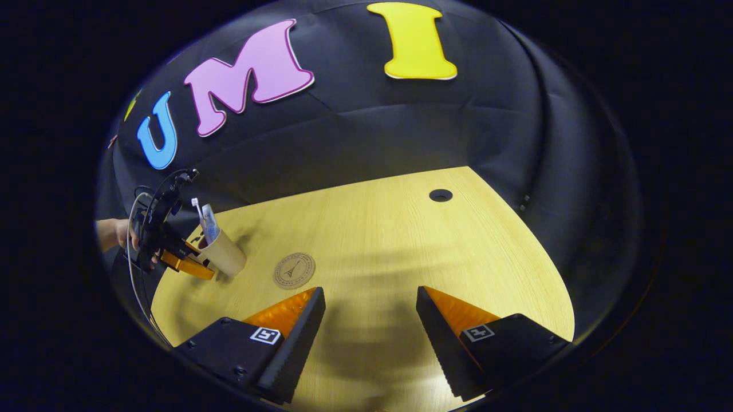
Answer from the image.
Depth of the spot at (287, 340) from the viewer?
around 6.8 centimetres
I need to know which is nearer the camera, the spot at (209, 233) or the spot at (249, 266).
the spot at (209, 233)
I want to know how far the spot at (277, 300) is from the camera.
around 25.6 centimetres
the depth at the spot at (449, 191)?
around 42.0 centimetres
